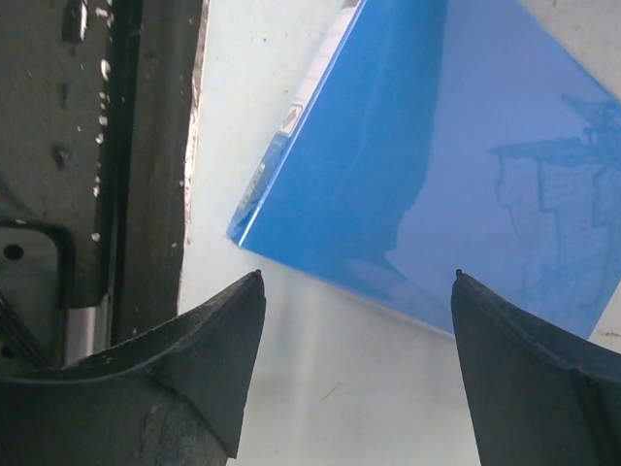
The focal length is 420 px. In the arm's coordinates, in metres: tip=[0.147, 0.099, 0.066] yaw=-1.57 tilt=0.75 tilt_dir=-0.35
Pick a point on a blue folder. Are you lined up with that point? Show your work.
Blue folder: pixel (459, 159)
Spot straight below the gripper: (328, 252)
Gap right in the image ≈ 0.071 m
Gap up in the image ≈ 0.041 m
Image right, in the arm's axes = (cos(yaw), sin(yaw)) = (cos(-1.57), sin(-1.57)) = (0.001, -1.000)
Image up, in the arm's axes = (-sin(yaw), cos(yaw)) = (1.000, 0.001)
Move = gap right · image right + gap up · image up = 0.071 · (0.001, -1.000) + 0.041 · (1.000, 0.001) = (0.041, -0.071) m
New position = tip + move = (0.147, 0.099) + (0.041, -0.071) = (0.188, 0.028) m
Distance to move = √(0.041² + (-0.071)²) = 0.082 m
Lined up (within 0.02 m)? 0.082 ≥ 0.02, so no
